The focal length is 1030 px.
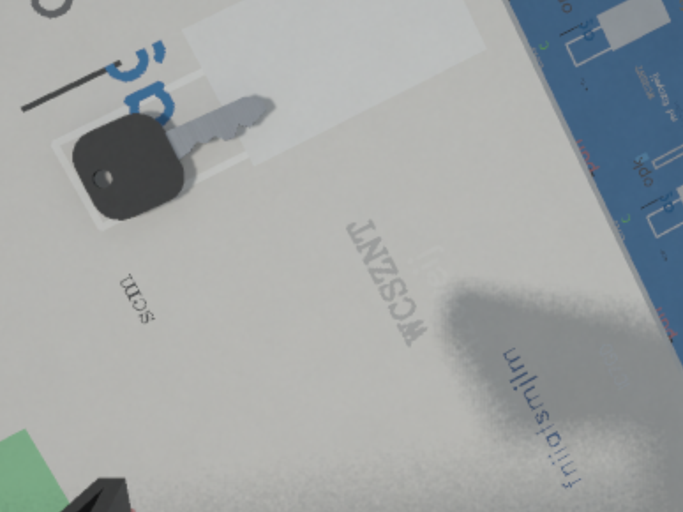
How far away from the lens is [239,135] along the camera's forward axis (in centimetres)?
23.2

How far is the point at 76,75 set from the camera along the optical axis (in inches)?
8.98

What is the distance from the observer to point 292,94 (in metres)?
0.232

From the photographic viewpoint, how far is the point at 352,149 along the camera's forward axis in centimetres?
23.4

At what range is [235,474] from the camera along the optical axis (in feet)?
0.778

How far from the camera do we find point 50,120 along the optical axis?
22.8cm

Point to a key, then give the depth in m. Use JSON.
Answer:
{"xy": [150, 156], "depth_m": 0.227}

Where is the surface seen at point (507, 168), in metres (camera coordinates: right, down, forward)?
(0.039, -0.020, 0.237)

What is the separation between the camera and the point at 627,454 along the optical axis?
24.4cm

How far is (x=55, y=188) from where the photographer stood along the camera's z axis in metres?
0.230

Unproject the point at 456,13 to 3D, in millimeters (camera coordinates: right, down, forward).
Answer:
(26, -55, 234)
